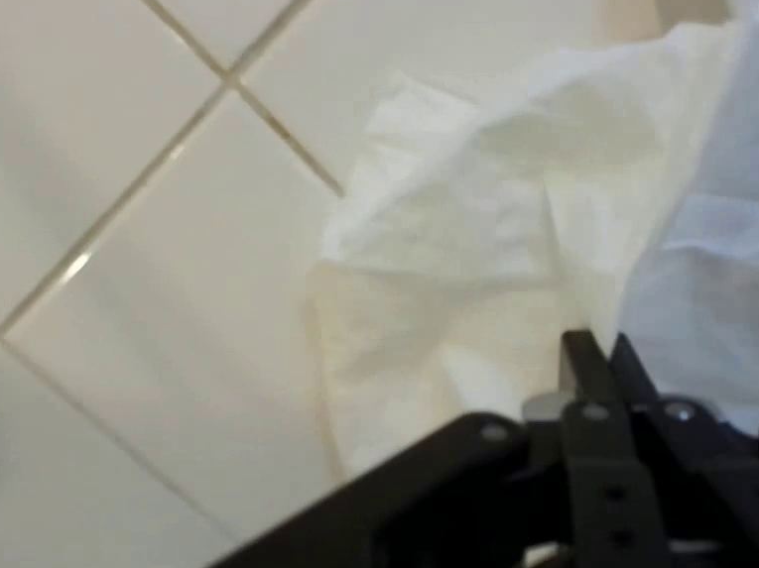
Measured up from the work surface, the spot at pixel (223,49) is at 0 centimeters.
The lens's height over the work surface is 20 centimeters.
